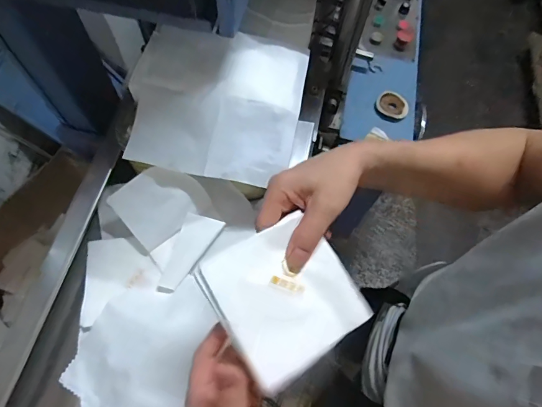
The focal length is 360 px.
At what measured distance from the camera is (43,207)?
0.84 metres

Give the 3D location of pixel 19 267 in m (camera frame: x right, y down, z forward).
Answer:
(-0.571, 0.145, 0.814)

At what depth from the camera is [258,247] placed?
1.052 feet

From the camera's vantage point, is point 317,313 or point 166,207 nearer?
point 317,313

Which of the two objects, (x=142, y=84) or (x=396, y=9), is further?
(x=396, y=9)

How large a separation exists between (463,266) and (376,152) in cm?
15.8

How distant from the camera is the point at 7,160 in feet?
4.18

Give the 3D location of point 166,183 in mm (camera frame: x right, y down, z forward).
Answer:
(-144, -28, 496)

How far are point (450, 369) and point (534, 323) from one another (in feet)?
0.31

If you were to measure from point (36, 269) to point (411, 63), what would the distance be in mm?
1033

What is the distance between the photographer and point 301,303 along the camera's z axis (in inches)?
12.40

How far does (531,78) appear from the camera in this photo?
6.138 feet

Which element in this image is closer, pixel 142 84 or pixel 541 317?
pixel 541 317

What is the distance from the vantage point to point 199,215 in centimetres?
52.0

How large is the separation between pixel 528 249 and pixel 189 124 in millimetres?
407

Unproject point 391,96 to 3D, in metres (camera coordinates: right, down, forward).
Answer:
(0.284, -0.251, 0.846)

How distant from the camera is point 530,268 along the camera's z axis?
0.974 ft

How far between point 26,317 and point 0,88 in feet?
2.36

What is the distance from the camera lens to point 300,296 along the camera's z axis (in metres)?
0.32

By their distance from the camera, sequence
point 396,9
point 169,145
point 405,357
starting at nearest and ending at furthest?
1. point 405,357
2. point 169,145
3. point 396,9

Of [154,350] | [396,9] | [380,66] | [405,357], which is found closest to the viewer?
[405,357]

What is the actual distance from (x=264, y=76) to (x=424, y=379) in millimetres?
421

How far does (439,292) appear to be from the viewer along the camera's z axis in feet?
1.33
